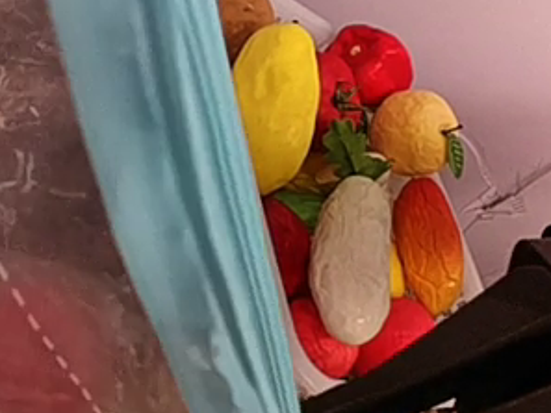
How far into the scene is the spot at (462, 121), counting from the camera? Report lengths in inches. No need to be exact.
Measured from the camera, the spot at (462, 121) is 28 inches away.
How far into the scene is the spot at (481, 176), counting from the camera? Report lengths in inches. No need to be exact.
Measured from the camera, the spot at (481, 176) is 28 inches away.
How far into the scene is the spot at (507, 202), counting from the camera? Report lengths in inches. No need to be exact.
Measured from the camera, the spot at (507, 202) is 27 inches away.
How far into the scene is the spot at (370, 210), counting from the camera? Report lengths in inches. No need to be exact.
Measured from the camera, the spot at (370, 210) is 16 inches away.
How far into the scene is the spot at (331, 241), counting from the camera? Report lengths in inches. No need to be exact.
Measured from the camera, the spot at (331, 241) is 15 inches away.
